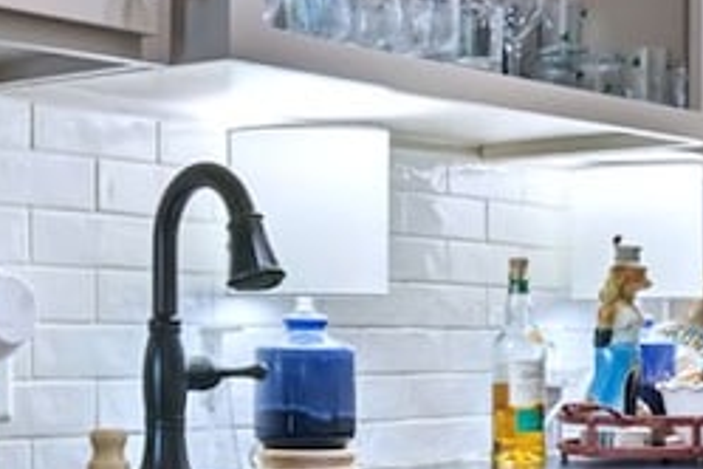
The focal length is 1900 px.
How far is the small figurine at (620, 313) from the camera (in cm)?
302.1
